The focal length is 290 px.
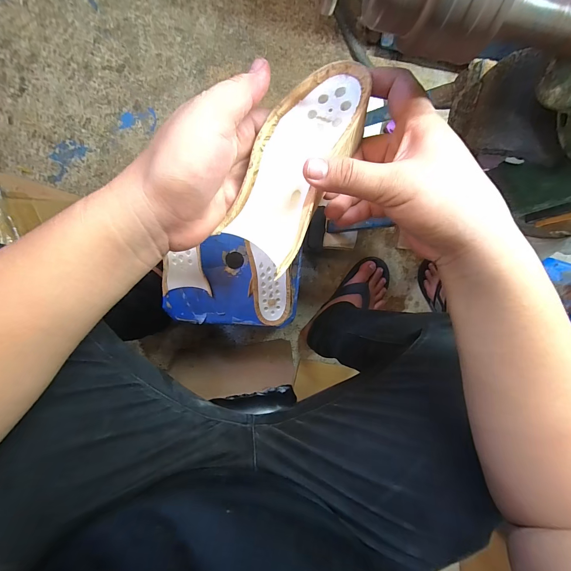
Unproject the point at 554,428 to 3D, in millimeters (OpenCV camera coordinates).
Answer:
(194, 103, 210)

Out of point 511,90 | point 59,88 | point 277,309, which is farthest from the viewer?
point 59,88

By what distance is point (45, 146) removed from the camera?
0.665 m

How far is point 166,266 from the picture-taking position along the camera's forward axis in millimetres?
516

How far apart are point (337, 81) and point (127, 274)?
223 millimetres

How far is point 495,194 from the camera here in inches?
7.91

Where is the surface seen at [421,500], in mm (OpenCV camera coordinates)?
(141, 223, 302)

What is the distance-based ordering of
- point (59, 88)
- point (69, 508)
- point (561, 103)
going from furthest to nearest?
point (59, 88) → point (69, 508) → point (561, 103)

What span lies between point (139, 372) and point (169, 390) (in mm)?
48

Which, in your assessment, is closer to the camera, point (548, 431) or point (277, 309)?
point (548, 431)

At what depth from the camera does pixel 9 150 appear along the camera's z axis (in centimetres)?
65.6

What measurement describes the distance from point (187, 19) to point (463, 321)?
820 millimetres

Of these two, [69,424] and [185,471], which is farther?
[185,471]

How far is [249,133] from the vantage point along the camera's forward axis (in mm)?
230

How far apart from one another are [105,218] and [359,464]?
13.60 inches

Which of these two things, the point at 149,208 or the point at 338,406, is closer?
the point at 149,208

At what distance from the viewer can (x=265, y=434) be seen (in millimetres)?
385

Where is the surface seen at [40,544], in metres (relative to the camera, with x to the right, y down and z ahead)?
(-0.214, 0.226, 0.254)

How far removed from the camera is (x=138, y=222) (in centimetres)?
18.6

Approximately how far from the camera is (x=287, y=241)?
0.245 m

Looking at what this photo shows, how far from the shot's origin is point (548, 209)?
0.343m

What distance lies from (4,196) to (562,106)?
2.219ft

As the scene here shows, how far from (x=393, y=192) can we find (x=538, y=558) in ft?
0.925
